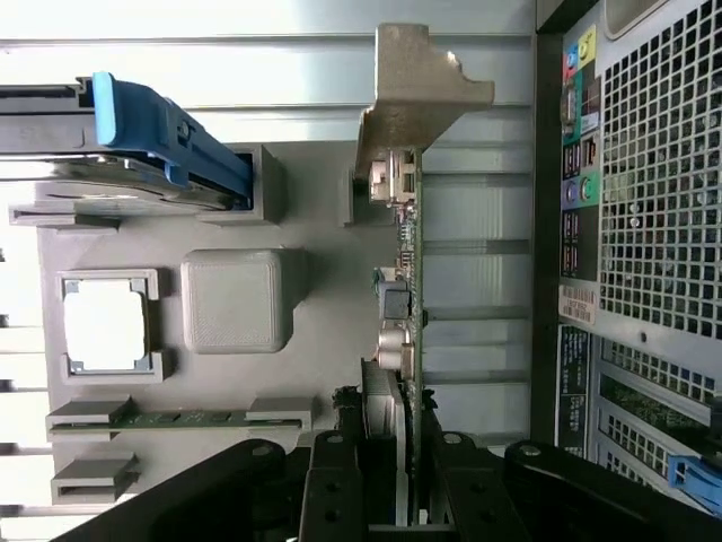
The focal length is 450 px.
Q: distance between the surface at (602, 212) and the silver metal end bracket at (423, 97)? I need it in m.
It comes to 0.156 m.
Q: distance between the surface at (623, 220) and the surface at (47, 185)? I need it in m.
It comes to 0.222 m.
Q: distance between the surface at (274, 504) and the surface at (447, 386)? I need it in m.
It comes to 0.191 m.
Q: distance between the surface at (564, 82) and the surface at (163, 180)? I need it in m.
It comes to 0.214 m.
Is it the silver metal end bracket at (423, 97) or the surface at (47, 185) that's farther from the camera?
The surface at (47, 185) is the farther one.
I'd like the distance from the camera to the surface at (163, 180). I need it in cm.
13.7 cm, roughly.
